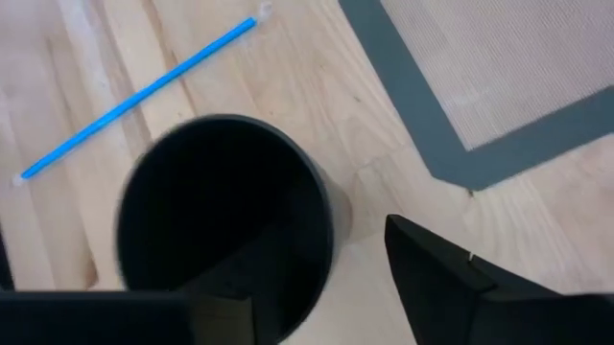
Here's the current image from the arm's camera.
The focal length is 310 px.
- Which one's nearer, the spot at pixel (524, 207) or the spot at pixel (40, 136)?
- The spot at pixel (524, 207) is closest.
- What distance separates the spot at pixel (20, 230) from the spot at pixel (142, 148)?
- Straight line: 15.4 cm.
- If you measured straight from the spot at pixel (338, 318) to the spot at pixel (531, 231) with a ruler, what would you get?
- Straight line: 13.3 cm.
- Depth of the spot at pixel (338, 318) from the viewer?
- That's 21.0 cm.
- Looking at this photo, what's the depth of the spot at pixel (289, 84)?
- That's 23.3 cm.
